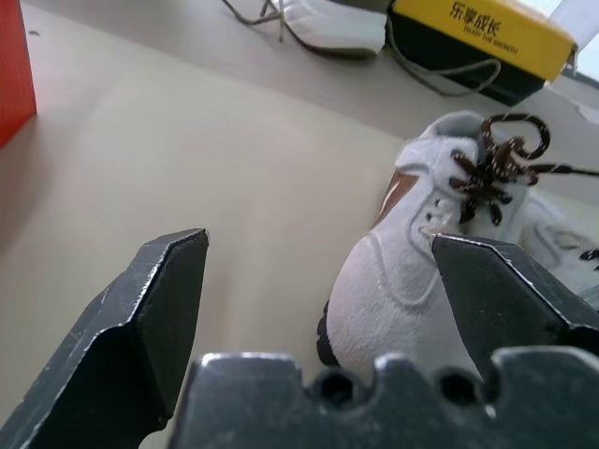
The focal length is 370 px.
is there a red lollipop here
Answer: No
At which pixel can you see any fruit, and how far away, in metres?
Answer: I can't see the fruit here.
Range to the shoes located at 412,271? A rough figure will do. Use a full sentence.
Answer: Measured from the camera, the shoes located at 412,271 are 0.15 metres away.
